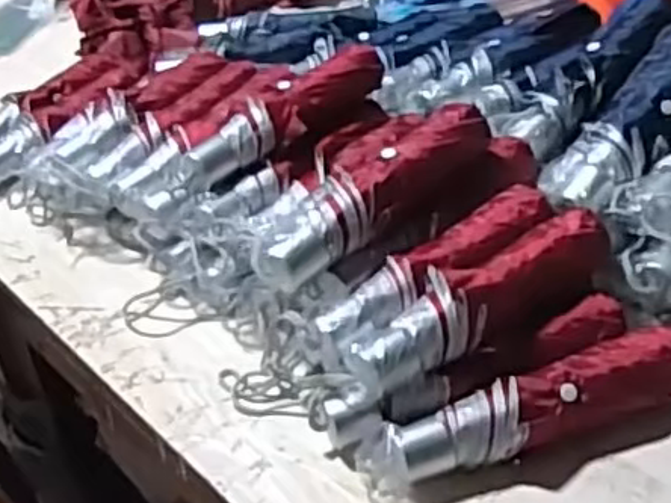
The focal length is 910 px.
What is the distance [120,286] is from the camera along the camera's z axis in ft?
2.785

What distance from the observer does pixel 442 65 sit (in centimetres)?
98.0

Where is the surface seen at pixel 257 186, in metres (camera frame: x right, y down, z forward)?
(-0.070, -0.059, 0.820)

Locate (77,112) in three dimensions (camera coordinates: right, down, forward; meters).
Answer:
(-0.292, -0.157, 1.018)

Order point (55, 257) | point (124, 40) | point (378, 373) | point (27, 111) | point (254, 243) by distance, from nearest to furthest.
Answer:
point (378, 373) < point (254, 243) < point (55, 257) < point (27, 111) < point (124, 40)

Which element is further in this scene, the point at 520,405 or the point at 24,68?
the point at 24,68

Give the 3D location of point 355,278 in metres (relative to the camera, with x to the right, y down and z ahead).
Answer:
(0.016, 0.022, 0.730)

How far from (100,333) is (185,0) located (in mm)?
606

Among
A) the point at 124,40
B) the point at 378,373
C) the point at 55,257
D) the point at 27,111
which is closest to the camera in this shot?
the point at 378,373

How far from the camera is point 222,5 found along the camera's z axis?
49.65 inches

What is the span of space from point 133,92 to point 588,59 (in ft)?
1.506

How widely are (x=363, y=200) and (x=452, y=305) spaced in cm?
11.2

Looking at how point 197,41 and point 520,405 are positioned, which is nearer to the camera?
point 520,405

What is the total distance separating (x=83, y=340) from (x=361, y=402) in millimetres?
265

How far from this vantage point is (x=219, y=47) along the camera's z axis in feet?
3.742

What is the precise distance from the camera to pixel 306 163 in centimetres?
83.4

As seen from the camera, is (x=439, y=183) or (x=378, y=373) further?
(x=439, y=183)

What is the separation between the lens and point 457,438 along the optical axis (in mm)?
641

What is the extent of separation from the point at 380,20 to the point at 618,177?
0.515 m

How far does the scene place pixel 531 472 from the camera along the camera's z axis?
65.2cm

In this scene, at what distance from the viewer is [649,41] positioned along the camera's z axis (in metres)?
0.890

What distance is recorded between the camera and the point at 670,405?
68.0cm

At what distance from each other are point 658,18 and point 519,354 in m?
0.413
